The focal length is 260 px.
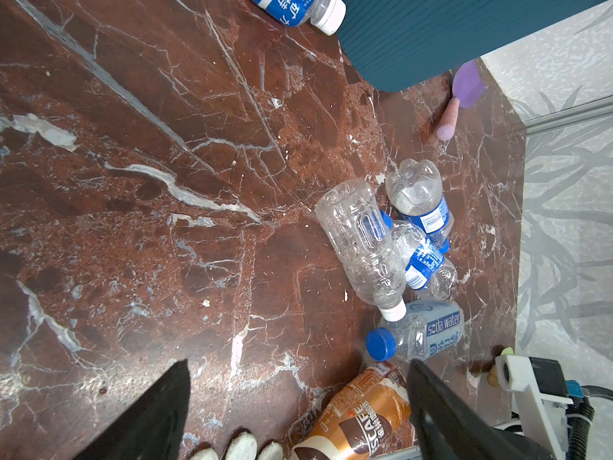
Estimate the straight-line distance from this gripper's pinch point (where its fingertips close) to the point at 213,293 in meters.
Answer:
0.150

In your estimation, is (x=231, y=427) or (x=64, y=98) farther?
(x=231, y=427)

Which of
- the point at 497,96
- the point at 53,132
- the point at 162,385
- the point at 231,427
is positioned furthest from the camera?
the point at 497,96

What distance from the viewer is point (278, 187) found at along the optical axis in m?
0.264

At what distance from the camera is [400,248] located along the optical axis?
0.338 metres

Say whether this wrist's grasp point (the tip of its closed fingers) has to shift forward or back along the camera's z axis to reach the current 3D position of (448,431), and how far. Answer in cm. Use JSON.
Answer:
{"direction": "back", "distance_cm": 2.3}

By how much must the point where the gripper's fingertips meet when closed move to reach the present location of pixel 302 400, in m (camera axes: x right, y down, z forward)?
(0.000, 0.118, 0.180)

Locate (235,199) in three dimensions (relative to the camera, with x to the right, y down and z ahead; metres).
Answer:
(-0.066, -0.026, 0.237)

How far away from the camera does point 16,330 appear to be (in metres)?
0.152

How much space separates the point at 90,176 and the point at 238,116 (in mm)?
127

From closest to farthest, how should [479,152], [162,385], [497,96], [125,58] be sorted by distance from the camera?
[162,385] → [125,58] → [479,152] → [497,96]

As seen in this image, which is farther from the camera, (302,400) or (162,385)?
(302,400)

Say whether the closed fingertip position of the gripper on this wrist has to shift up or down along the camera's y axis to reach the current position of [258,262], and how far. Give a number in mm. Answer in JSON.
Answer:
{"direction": "up", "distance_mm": 22}

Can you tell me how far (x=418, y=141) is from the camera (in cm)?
41.8

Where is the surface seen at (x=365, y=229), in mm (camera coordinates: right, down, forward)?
(56, -1, 248)

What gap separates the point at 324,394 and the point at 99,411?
0.684ft

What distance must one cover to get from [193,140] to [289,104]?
11.1 cm

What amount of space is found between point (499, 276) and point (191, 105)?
67.9 centimetres

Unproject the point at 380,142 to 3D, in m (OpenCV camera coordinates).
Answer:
(0.102, -0.114, 0.363)

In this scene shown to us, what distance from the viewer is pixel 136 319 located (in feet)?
0.620

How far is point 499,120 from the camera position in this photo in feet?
2.043

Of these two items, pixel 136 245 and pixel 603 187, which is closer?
pixel 136 245

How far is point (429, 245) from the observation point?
0.339m

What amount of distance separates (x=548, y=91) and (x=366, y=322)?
0.763 m

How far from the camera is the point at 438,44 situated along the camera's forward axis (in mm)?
274

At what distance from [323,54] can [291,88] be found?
6.9cm

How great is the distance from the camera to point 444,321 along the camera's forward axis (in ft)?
1.110
